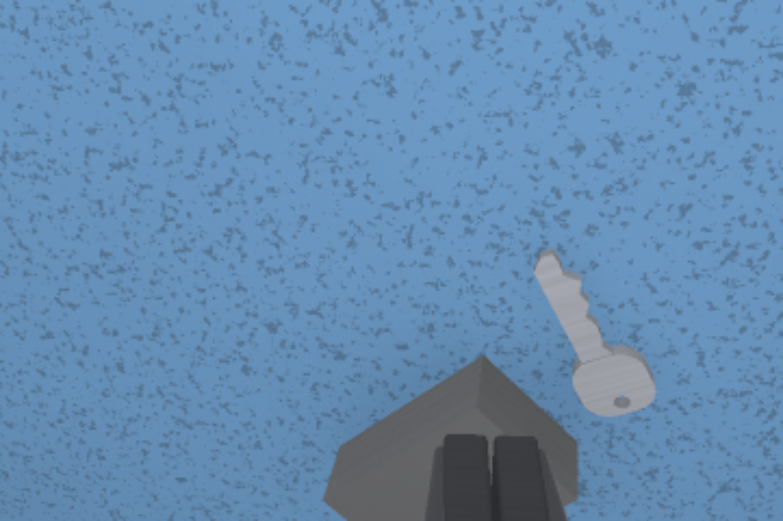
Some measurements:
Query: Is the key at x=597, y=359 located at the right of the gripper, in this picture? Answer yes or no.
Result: yes
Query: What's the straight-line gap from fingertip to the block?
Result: 6.5 cm away.
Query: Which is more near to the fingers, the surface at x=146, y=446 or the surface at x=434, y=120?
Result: The surface at x=434, y=120 is the nearer one.
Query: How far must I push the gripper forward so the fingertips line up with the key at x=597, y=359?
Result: 5.7 cm from the fingertips.
